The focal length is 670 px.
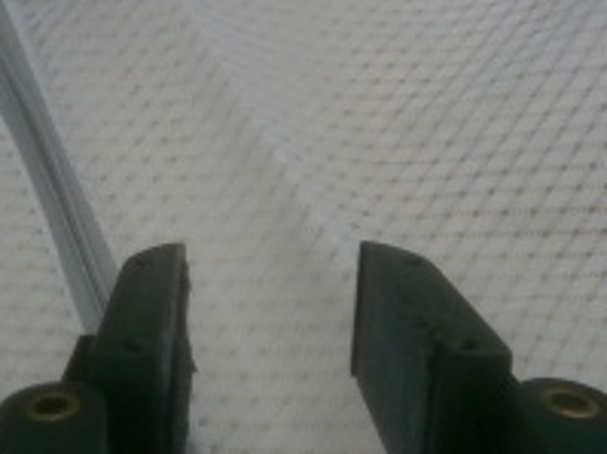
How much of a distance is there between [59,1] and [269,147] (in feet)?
0.32

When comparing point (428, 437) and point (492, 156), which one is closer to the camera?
point (428, 437)

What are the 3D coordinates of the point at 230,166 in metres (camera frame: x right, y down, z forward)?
(-0.023, -0.018, 0.200)

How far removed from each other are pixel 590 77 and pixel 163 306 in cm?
18.3

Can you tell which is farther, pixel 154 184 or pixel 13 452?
pixel 154 184

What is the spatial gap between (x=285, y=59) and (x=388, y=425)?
15.7 centimetres

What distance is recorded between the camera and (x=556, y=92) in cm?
22.0

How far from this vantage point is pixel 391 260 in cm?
10.3

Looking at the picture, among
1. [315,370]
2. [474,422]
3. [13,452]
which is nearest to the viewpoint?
[13,452]

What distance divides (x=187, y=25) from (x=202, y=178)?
0.06m

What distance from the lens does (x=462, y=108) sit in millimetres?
218

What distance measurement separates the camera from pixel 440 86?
0.727ft

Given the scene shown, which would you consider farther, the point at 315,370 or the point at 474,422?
the point at 315,370

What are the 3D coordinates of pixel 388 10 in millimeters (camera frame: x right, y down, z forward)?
(28, -74, 237)

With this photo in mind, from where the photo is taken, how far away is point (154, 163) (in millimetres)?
200

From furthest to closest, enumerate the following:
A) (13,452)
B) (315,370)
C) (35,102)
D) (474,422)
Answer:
(35,102)
(315,370)
(474,422)
(13,452)

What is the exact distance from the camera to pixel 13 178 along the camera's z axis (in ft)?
0.64

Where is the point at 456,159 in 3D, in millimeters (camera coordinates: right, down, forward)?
(45, -20, 208)

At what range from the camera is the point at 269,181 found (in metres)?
0.20

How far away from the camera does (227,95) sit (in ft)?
0.70

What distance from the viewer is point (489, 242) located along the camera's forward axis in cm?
19.7

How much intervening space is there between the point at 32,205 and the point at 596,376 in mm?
163

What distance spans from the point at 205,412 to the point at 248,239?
5.0 centimetres
